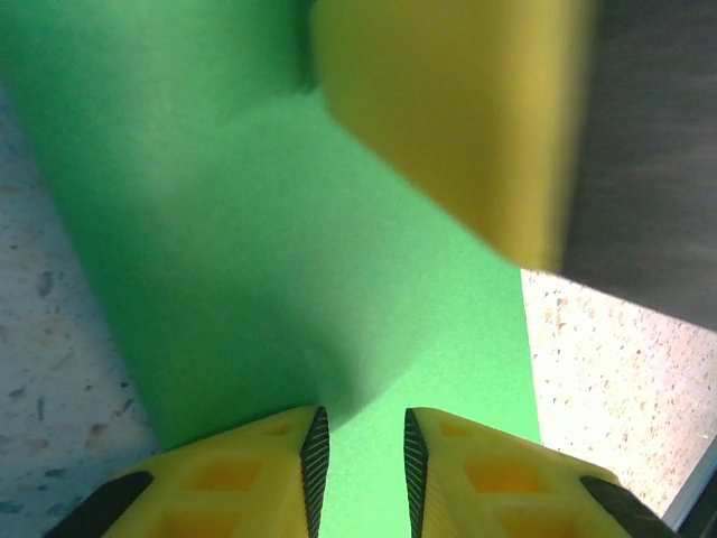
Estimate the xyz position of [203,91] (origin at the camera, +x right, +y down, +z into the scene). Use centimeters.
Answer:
(-2.3, -2.6, 6.4)

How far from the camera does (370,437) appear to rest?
10.3cm

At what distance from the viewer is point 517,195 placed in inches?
1.63

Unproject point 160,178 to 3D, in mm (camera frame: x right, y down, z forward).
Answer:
(-30, -13, 65)

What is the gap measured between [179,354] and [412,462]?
4.6 cm

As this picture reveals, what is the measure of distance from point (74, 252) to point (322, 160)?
4.2cm

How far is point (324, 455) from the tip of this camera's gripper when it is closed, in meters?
0.010

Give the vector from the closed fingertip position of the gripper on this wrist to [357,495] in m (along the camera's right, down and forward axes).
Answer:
(-0.001, 0.021, 0.013)

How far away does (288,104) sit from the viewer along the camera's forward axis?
0.237 ft

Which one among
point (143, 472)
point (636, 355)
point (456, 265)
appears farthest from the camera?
point (636, 355)

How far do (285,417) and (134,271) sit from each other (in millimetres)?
38

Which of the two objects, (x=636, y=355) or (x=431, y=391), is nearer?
(x=431, y=391)

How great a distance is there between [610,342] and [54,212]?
7.10 inches

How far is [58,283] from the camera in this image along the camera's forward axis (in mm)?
62

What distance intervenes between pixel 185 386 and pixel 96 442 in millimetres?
15

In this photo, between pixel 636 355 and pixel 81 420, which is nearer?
pixel 81 420

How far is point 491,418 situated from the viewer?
0.132 m

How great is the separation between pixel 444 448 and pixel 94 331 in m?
0.058

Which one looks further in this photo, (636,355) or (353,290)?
(636,355)

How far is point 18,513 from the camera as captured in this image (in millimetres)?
65

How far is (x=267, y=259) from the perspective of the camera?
7.7 centimetres

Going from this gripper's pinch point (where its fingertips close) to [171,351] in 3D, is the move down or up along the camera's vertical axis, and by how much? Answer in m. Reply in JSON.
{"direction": "up", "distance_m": 0.021}

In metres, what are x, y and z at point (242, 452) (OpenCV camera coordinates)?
(-0.019, 0.030, 0.070)

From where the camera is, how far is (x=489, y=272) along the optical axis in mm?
116

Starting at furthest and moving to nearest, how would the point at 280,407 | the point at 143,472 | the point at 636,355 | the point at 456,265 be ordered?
1. the point at 636,355
2. the point at 456,265
3. the point at 280,407
4. the point at 143,472

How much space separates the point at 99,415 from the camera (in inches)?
2.69

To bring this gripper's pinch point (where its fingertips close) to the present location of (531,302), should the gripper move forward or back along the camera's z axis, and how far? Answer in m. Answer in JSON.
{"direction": "forward", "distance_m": 0.038}
